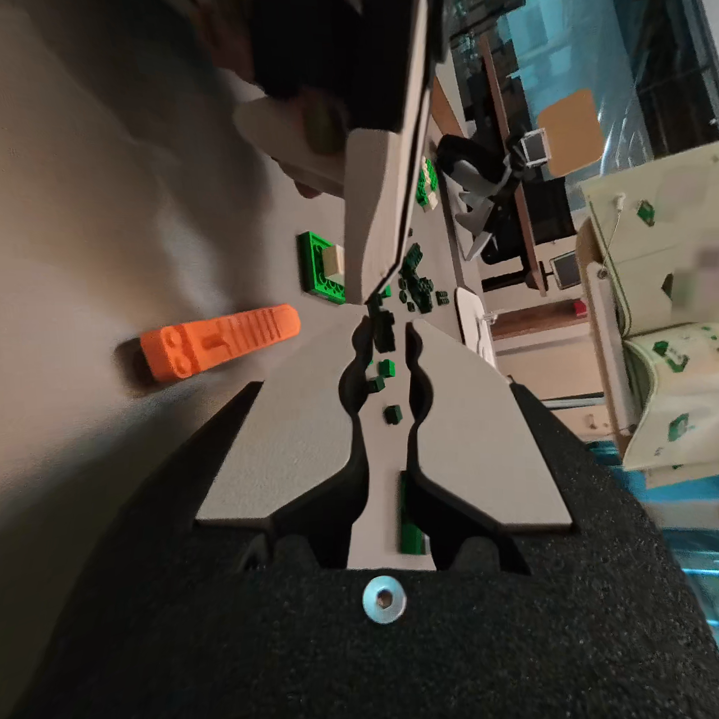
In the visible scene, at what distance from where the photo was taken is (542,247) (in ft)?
10.709

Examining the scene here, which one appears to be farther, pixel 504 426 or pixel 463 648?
pixel 504 426

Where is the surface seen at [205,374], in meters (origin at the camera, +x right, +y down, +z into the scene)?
(-0.052, 0.005, 0.131)

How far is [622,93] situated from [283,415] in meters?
4.993

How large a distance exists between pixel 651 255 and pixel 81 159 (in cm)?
48.8

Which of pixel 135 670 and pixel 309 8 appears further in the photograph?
pixel 309 8

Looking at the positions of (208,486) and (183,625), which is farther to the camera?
(208,486)

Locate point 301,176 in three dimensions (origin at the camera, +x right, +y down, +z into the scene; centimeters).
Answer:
(-2.0, -6.7, 13.2)

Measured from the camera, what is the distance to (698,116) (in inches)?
118.52

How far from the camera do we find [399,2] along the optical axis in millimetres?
85

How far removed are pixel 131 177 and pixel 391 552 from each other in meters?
0.214

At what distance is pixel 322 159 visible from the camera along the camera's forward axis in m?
0.116

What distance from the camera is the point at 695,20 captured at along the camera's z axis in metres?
2.890

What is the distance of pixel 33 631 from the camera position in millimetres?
85

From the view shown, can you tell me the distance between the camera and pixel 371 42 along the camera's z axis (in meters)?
0.091

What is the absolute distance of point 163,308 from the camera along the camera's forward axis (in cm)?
12.2

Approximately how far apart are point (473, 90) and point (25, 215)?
2251 mm

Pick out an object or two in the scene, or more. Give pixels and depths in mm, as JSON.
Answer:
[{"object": "open booklet", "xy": [704, 337], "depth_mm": 360}, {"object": "orange brick separator", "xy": [217, 342], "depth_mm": 120}]
